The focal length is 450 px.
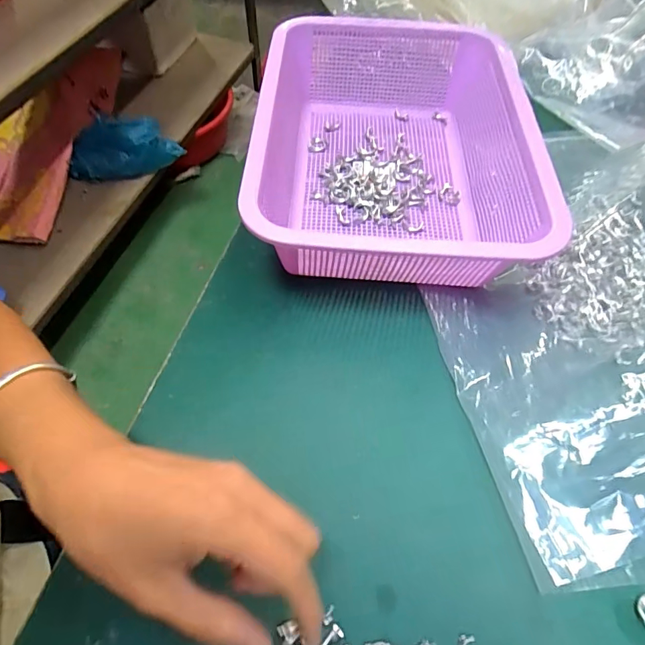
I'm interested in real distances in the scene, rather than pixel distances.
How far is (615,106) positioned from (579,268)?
0.851 ft

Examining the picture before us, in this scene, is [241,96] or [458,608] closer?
[458,608]

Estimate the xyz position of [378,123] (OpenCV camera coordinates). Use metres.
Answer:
(0.057, -0.207, 0.464)

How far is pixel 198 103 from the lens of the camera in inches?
53.88

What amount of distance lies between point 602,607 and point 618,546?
0.044 meters

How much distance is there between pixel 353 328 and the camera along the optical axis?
13.81 inches

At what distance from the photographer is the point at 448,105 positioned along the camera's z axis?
476mm

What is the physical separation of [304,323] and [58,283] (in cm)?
88.6

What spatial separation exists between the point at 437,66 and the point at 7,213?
3.328ft

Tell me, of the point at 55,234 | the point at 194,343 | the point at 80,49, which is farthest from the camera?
the point at 80,49

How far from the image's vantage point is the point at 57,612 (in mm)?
240

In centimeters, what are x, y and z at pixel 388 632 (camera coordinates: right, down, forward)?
(3.4, 16.3, 24.8)

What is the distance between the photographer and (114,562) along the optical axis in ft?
0.592

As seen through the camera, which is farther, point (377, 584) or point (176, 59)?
point (176, 59)

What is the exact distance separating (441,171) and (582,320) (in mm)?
185

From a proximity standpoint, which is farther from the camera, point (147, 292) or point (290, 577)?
point (147, 292)

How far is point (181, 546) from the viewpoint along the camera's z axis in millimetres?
176

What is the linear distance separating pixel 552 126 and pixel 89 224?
0.958m

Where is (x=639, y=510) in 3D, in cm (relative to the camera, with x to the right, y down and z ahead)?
(16.4, 9.7, 24.8)

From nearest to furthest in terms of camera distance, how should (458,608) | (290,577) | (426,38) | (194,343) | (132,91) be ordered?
(290,577)
(458,608)
(194,343)
(426,38)
(132,91)

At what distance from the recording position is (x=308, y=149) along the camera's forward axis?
0.440 m

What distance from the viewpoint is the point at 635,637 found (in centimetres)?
25.6

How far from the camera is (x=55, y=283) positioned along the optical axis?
3.276 ft
